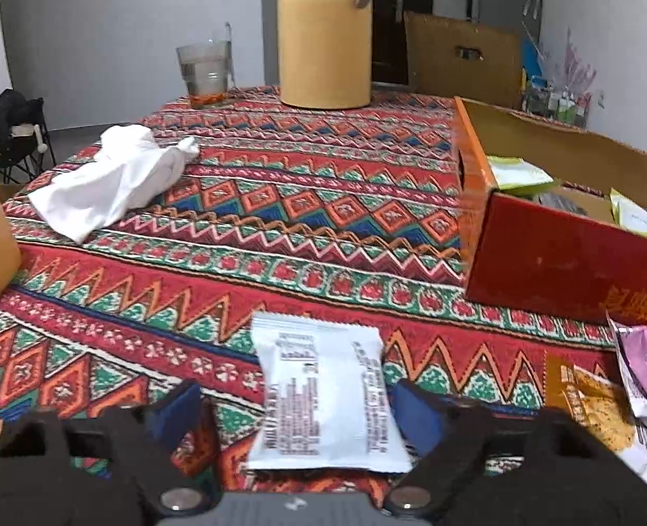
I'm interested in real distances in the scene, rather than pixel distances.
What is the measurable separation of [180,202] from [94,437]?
0.252 meters

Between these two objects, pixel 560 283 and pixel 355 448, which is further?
pixel 560 283

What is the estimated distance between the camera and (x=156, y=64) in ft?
8.287

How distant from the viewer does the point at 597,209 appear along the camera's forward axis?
325mm

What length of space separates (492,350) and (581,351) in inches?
2.33

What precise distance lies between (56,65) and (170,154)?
140.70 inches

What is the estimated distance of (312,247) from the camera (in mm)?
252

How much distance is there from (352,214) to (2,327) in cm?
25.6

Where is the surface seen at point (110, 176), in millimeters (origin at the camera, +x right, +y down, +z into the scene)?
(-167, -71, 274)

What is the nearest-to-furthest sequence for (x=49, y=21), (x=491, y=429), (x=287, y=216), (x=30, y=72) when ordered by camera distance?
(x=491, y=429), (x=287, y=216), (x=49, y=21), (x=30, y=72)

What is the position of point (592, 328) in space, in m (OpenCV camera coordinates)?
(0.166, 0.037, 0.197)

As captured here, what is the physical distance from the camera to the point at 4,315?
7.54 inches

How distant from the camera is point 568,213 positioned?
0.165 meters

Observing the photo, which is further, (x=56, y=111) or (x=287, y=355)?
(x=56, y=111)

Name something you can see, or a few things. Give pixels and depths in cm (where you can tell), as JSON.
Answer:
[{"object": "box", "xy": [583, 259], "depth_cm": 17.4}, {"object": "white snack packet", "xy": [326, 395], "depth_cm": 15.2}, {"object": "yellow thermos", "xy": [326, 28], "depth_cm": 46.7}, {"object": "glass", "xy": [206, 72]}, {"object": "crumpled white cloth", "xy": [116, 180], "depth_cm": 27.8}]

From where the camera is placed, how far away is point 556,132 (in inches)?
13.13

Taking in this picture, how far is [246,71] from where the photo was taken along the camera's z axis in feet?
8.214

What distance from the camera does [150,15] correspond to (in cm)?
228.3
